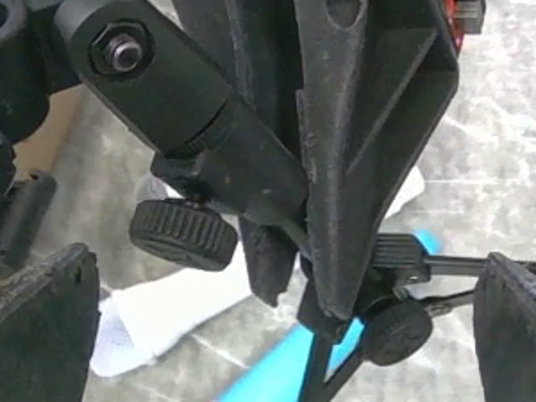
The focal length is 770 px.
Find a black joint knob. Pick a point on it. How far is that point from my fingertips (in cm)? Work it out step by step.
Where the fingertips would meet: at (288, 265), depth ≈ 14.9 cm
Black joint knob: at (177, 231), depth ≈ 15.3 cm
Forward = object depth - fingertip depth = 15.3 - 14.9 = 0.4 cm
Right of the fingertips ≈ -2.2 cm
Down from the fingertips ≈ -0.6 cm
Total distance = sqrt(forward^2 + right^2 + down^2) = sqrt(0.4^2 + (-2.2)^2 + (-0.6)^2) = 2.3 cm
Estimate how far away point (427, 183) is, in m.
0.53
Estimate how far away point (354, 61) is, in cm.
17.6
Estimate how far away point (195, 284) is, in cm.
46.3
